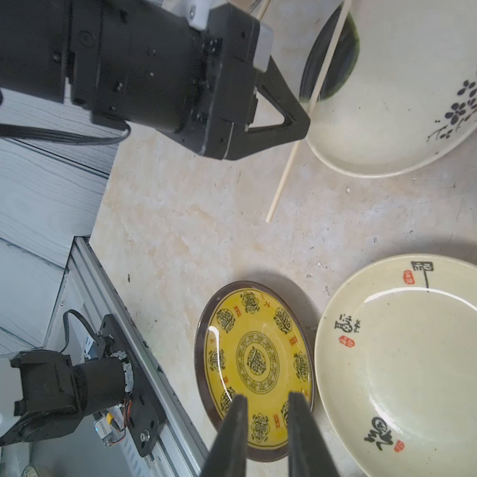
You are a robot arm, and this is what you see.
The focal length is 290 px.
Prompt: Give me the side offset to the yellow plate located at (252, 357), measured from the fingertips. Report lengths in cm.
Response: left 1.8 centimeters

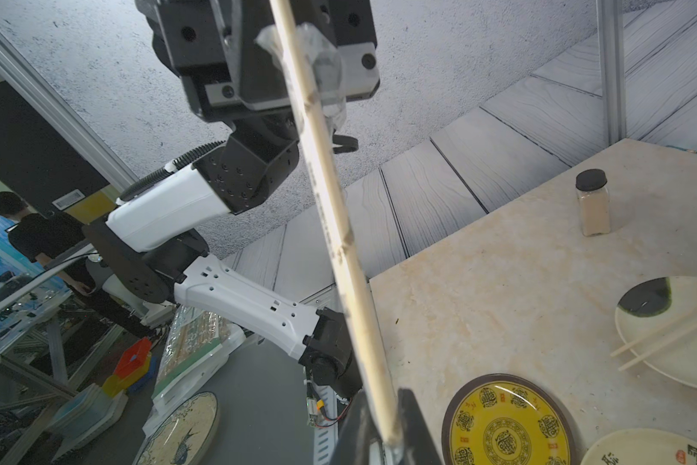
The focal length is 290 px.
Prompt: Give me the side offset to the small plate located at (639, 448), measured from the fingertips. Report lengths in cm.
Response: right 25.8 centimeters

